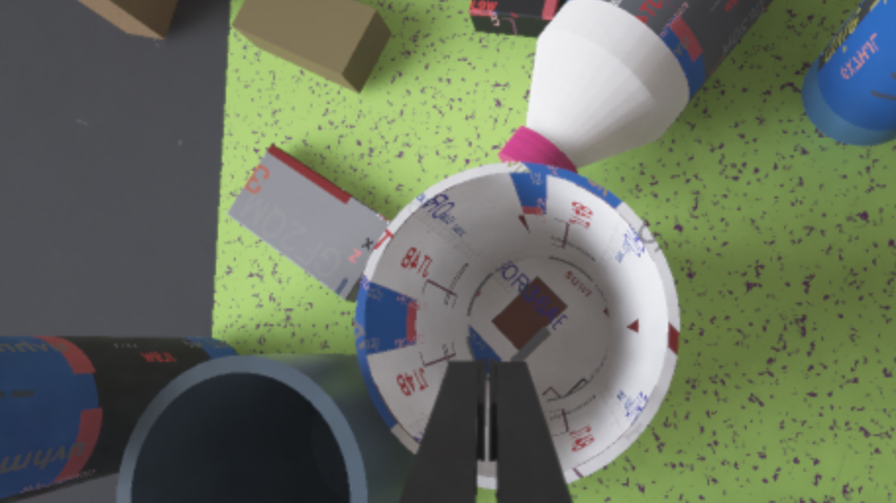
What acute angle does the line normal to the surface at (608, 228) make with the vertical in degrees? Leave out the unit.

84

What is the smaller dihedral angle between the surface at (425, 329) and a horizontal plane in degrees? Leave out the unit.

82

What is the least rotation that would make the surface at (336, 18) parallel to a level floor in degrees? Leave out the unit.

0

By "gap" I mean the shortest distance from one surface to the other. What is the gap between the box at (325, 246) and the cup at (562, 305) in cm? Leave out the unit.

4.3

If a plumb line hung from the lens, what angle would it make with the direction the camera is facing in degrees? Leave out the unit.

19

